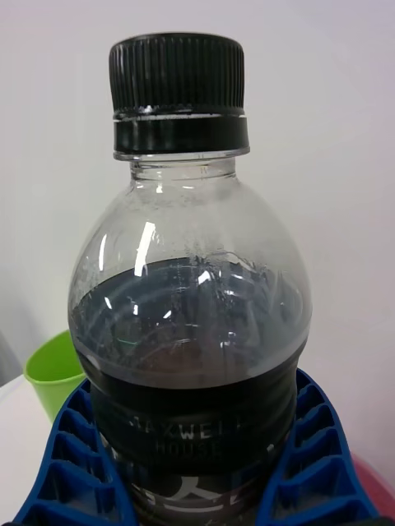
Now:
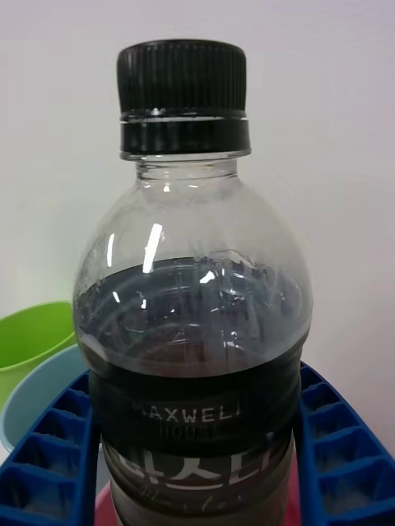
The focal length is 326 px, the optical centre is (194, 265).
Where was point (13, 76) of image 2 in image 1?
[77, 122]
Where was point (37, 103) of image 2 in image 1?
[97, 144]
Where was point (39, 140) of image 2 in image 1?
[97, 175]
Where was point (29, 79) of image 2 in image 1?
[91, 124]
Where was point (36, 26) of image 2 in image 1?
[100, 82]
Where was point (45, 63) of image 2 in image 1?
[106, 111]
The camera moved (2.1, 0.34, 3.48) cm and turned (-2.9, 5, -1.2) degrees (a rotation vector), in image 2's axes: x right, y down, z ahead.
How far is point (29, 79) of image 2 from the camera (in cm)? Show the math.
Same point in image 1: (91, 124)
Lens distortion: too large to triangulate
Depth by eye ≈ 36.6 cm
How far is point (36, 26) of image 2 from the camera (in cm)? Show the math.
Same point in image 1: (100, 82)
Lens distortion: too large to triangulate
Depth by eye ≈ 32.8 cm
